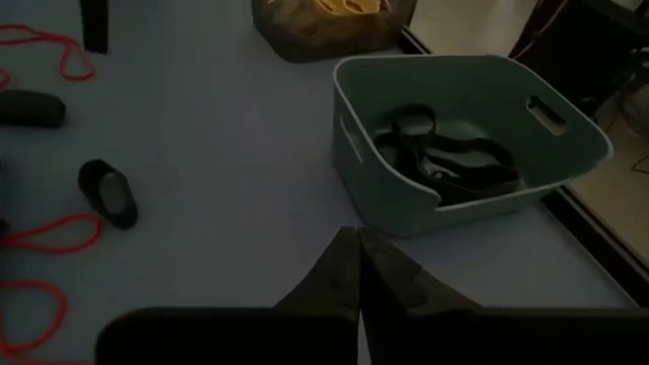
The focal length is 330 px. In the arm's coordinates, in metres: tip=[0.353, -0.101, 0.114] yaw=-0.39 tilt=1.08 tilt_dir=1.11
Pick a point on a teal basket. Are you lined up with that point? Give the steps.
Teal basket: pixel (487, 96)
Where the gripper would land if lowered vertically: (316, 345)
Offset right in the image ≈ 0.166 m
Offset up in the image ≈ 0.235 m
Image right, in the arm's axes = (cos(yaw), sin(yaw)) = (cos(-0.39), sin(-0.39)) = (0.925, -0.380)
Image up, in the arm's axes = (-sin(yaw), cos(yaw)) = (0.380, 0.925)
Move = offset right * image right + offset up * image up = 0.166 * (0.925, -0.380) + 0.235 * (0.380, 0.925) = (0.243, 0.154) m
New position = tip + move = (0.353, -0.101) + (0.243, 0.154) = (0.596, 0.053) m
Length of the move = sqrt(0.243^2 + 0.154^2) = 0.288 m
Lined up (within 0.02 m)? 0.288 >= 0.02, so no
